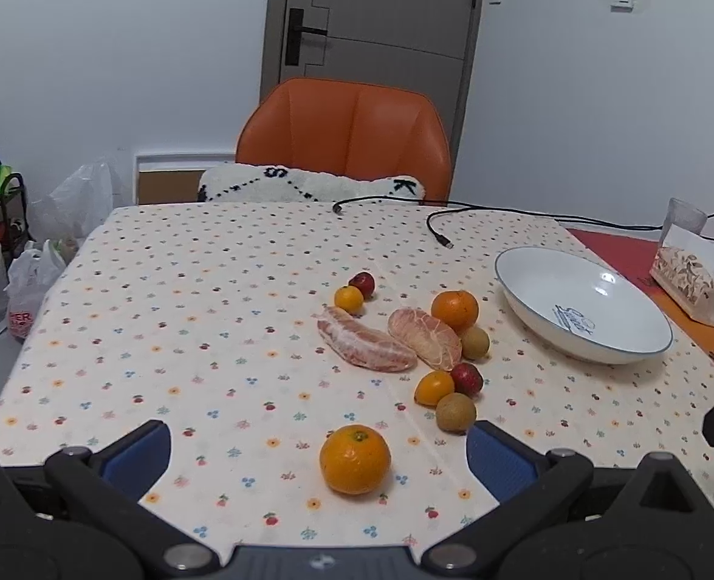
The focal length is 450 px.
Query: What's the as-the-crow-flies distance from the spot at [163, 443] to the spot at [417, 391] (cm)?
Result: 20.9
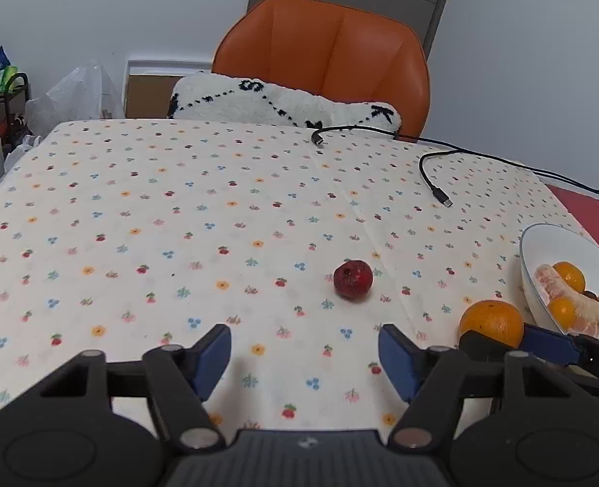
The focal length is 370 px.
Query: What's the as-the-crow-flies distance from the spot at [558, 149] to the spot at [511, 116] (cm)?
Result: 25.2
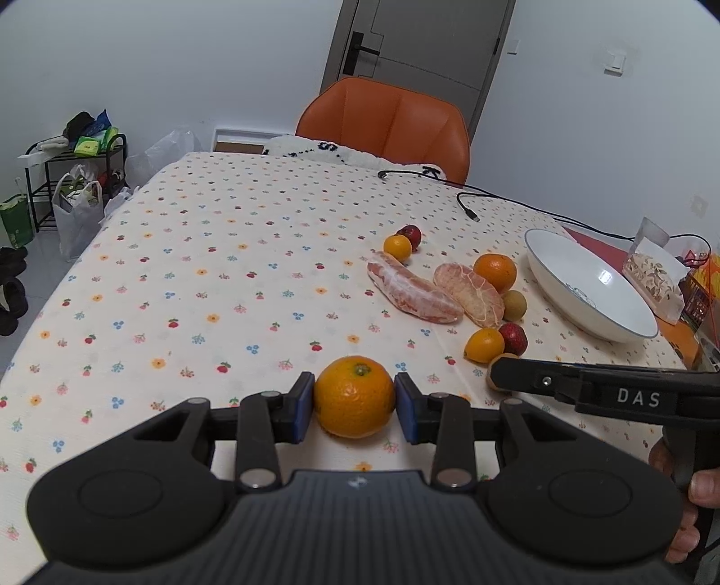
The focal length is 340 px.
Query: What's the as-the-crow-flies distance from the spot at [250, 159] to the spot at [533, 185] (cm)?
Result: 124.9
